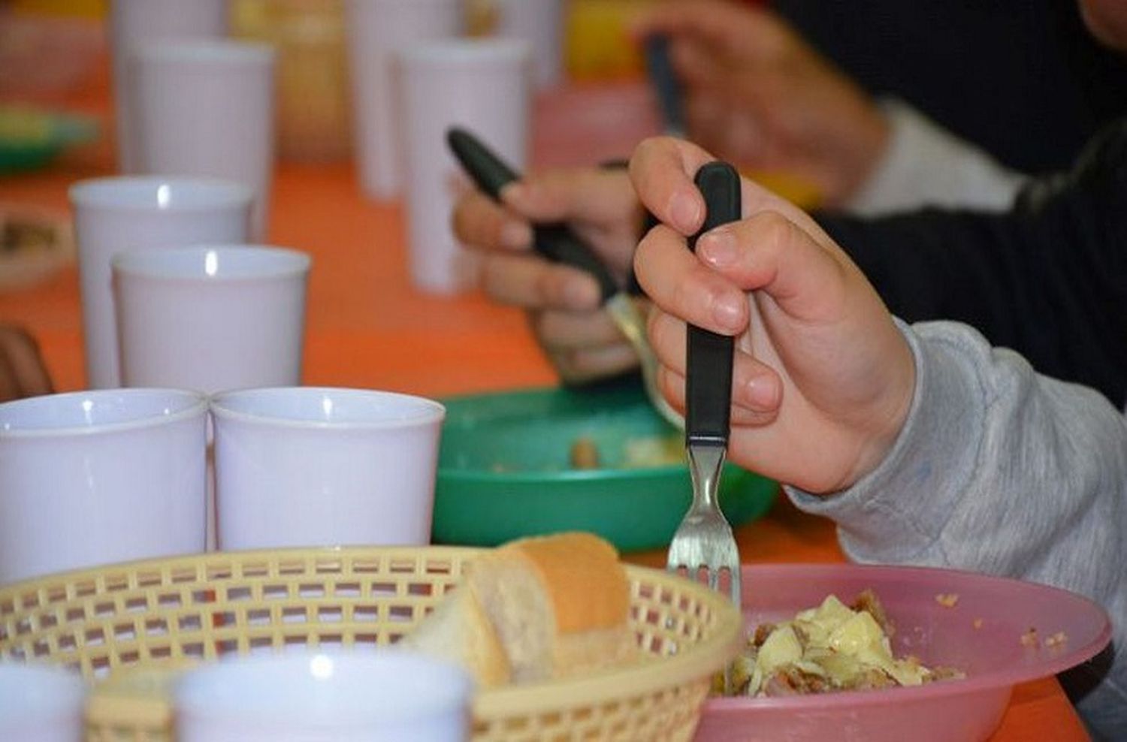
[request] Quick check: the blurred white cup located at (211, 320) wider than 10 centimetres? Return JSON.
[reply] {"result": false}
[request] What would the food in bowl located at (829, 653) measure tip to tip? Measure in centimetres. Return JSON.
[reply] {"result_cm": 8.1}
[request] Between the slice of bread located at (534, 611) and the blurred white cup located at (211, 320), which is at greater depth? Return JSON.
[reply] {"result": "blurred white cup"}
